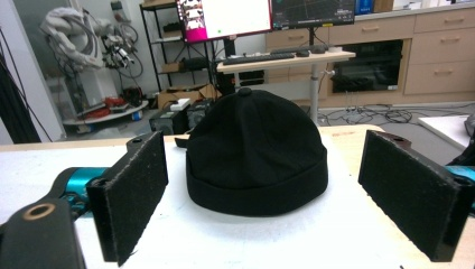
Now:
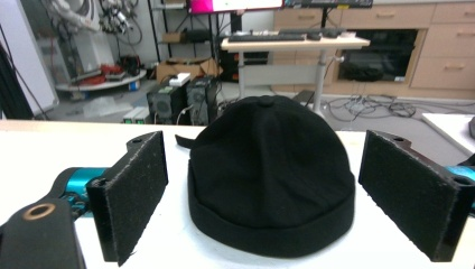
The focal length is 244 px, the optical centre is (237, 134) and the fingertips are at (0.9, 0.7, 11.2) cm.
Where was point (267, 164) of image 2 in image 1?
[248, 140]
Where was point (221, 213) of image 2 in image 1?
[212, 182]
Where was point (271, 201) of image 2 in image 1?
[252, 167]
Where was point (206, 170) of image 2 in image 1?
[200, 154]
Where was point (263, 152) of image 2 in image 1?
[244, 131]
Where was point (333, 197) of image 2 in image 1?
[305, 163]
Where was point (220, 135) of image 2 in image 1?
[210, 126]
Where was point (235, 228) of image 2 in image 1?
[224, 192]
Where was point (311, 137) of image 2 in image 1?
[285, 117]
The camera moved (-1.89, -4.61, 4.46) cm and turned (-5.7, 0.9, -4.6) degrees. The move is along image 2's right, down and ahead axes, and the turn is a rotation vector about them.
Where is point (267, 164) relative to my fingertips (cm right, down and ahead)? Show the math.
In image 1: (248, 140)
Lens distortion: small
Without the rotation = (248, 140) rotated by (5.7, -0.9, 4.6) degrees = (245, 116)
Shift in y = 116 - 164 = -48 px
Pixels from centre = 116 - 134 = -18 px
Depth = (focal length * move down - pixels from centre * move ahead) / shift = (244 * (-4.61) - (-18) * 4.46) / (-48) = (-1124.84 - (-80.28)) / (-48) = -1044.56 / (-48) = 21.8 cm
Right of the camera = (x - centre x) * depth / focal length = (267 - 237) * 21.8 / 244 = 2.7 cm
Down from the camera = (y - centre y) * depth / focal length = (164 - 134) * 21.8 / 244 = 2.7 cm
Offset = (right, down, depth) - fingertips = (2.7, 2.7, 21.8) - (0.9, 0.7, 11.2) = (1.8, 2.0, 10.6) cm
Is that point where the fingertips would close? no
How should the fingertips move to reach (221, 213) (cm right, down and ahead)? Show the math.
In image 1: (212, 182)
Lens distortion: small
Without the rotation = (212, 182) rotated by (5.7, -0.9, 4.6) degrees = (206, 155)
Shift in y = 155 - 213 = -58 px
Pixels from centre = 155 - 134 = 21 px
Depth = (focal length * move down - pixels from centre * move ahead) / shift = (244 * (-4.61) - 21 * 4.46) / (-58) = (-1124.84 - 93.66) / (-58) = -1218.5 / (-58) = 21.0 cm
Right of the camera = (x - centre x) * depth / focal length = (221 - 237) * 21.0 / 244 = -1.4 cm
Down from the camera = (y - centre y) * depth / focal length = (213 - 134) * 21.0 / 244 = 6.8 cm
Offset = (right, down, depth) - fingertips = (-1.4, 6.8, 21.0) - (0.9, 0.7, 11.2) = (-2.3, 6.1, 9.8) cm
Is that point where the fingertips would close? no
